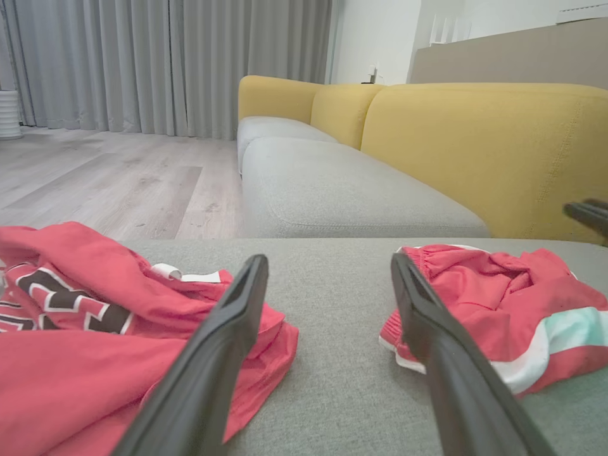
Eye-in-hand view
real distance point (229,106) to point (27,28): 1.85 m
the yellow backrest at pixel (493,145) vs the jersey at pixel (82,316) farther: the yellow backrest
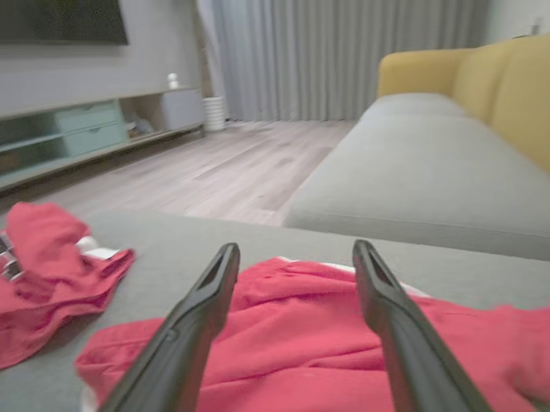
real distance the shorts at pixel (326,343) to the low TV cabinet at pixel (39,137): 2.32 m
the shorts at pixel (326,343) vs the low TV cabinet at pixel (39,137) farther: the low TV cabinet
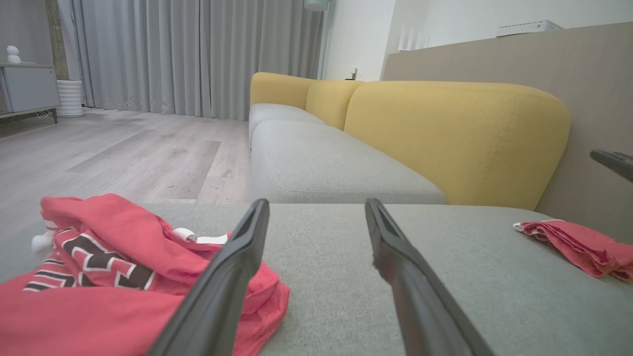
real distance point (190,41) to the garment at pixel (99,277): 3.69 m
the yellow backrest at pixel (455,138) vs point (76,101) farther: point (76,101)
